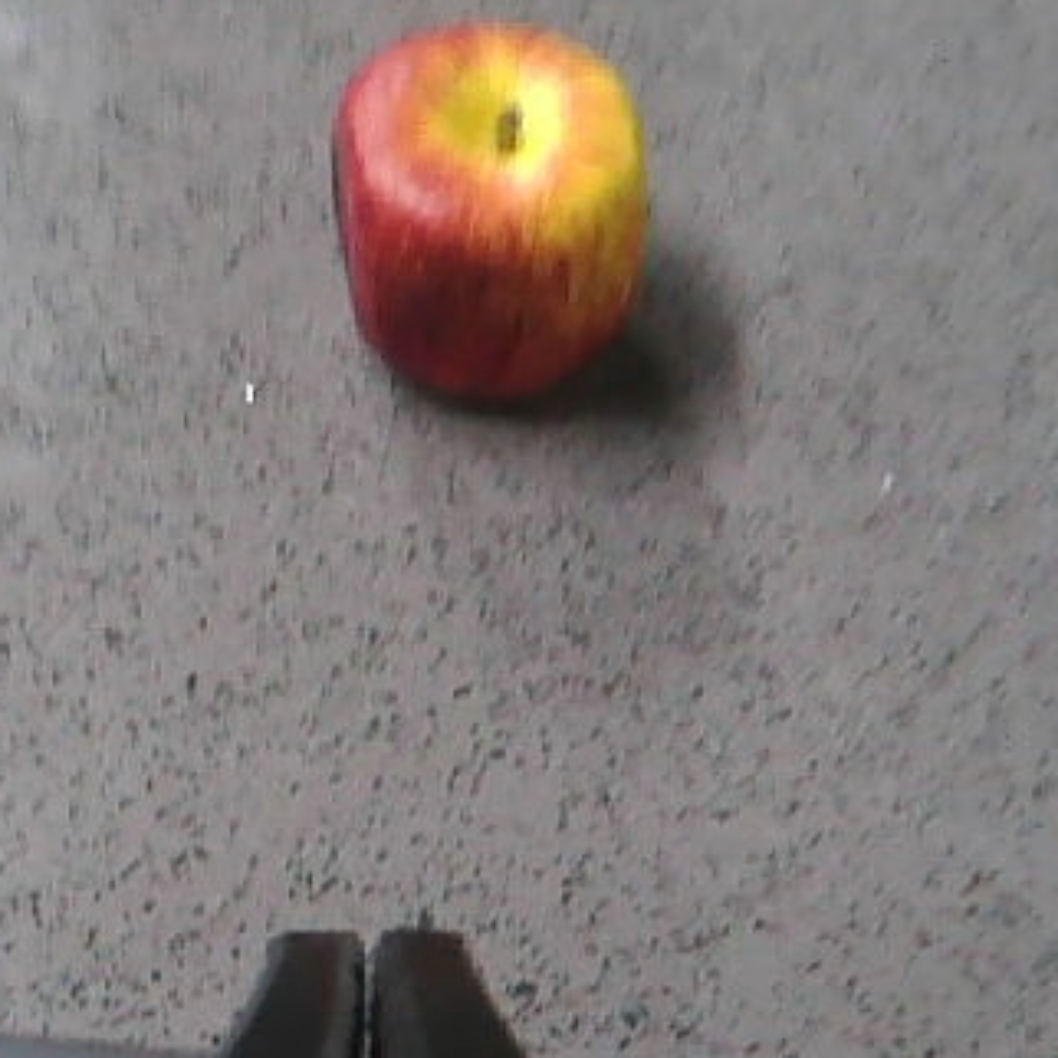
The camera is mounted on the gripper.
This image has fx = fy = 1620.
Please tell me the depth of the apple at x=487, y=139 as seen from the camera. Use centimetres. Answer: 33.1 centimetres
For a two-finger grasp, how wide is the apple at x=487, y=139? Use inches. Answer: 2.5 inches
